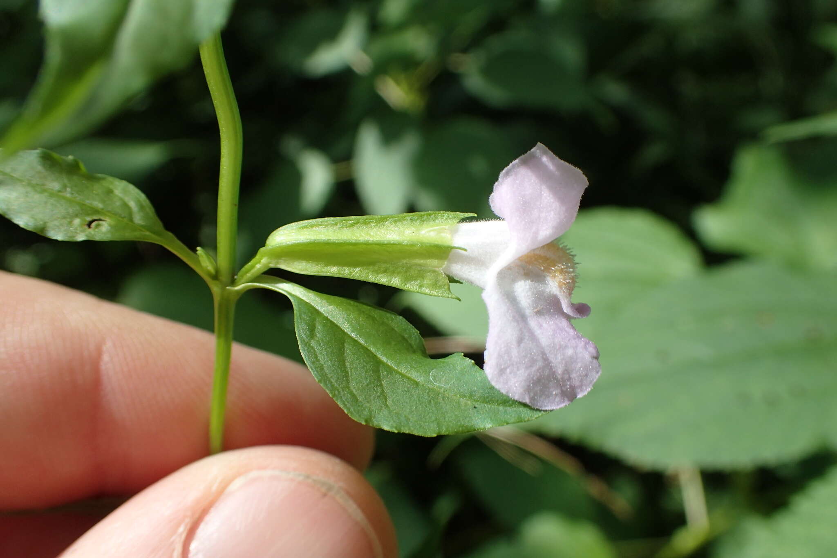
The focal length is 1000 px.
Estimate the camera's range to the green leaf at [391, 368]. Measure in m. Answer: 0.079 m
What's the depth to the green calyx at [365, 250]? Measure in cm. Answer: 7.8 cm
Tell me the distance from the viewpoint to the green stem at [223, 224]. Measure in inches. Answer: 3.1 in
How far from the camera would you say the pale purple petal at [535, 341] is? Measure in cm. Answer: 7.5 cm
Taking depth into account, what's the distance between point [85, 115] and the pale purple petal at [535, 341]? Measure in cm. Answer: 3.6 cm
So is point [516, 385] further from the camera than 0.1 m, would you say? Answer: no
